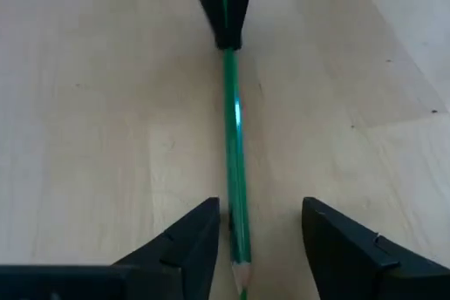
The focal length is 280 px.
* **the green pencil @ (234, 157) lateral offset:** 1.0 cm to the left
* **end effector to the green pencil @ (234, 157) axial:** 1.5 cm
